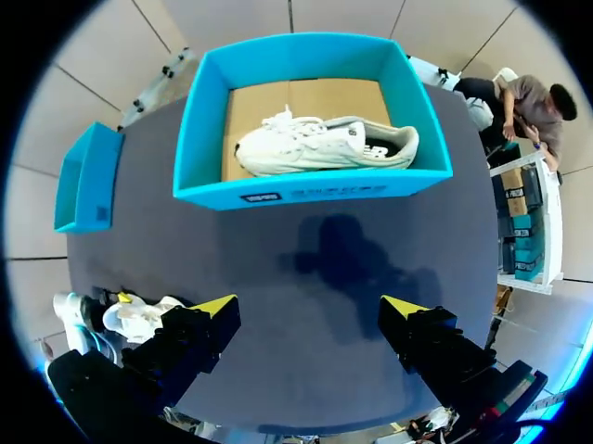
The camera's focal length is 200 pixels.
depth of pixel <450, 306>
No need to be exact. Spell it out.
thirty-one centimetres
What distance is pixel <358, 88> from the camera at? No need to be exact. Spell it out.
thirty-five centimetres
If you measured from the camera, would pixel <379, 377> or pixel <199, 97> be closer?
pixel <199, 97>
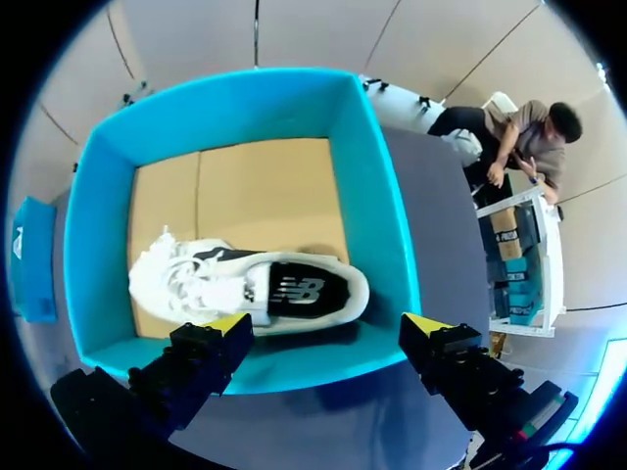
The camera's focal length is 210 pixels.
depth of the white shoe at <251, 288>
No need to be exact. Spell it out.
sixteen centimetres
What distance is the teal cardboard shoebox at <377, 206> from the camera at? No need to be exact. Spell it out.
nineteen centimetres
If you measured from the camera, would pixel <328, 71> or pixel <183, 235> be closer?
pixel <328, 71>
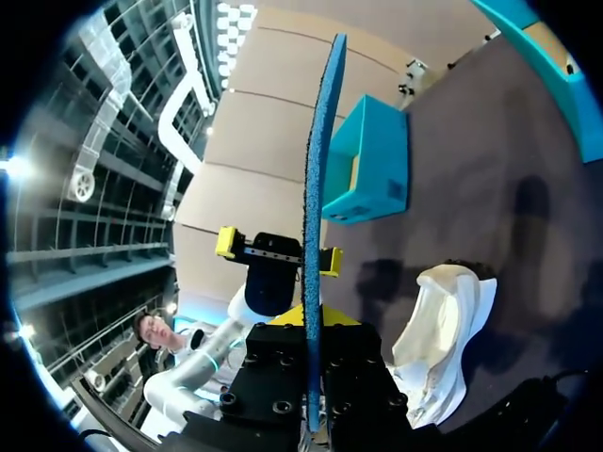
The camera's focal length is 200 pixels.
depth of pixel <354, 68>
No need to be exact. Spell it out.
one hundred fifty-two centimetres
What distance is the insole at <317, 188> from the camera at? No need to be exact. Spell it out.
eight centimetres
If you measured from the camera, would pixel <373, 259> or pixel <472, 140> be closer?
pixel <472, 140>
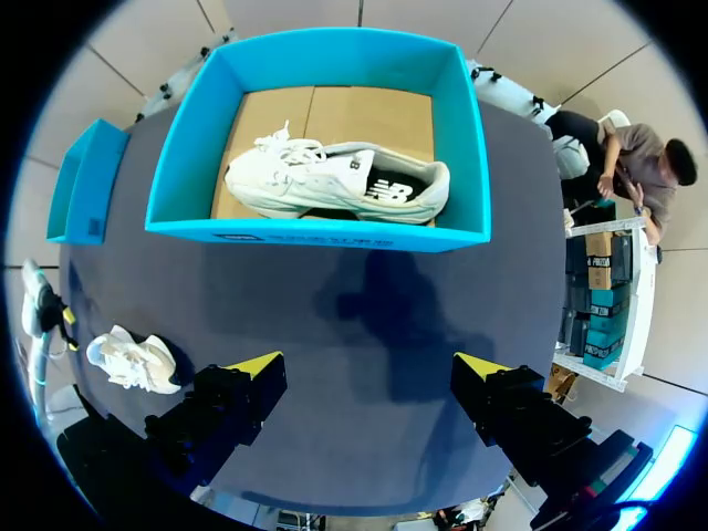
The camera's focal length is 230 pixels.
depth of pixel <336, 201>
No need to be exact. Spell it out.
twenty-three centimetres
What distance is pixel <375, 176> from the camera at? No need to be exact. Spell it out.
twenty-eight centimetres
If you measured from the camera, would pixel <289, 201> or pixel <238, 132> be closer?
pixel <289, 201>
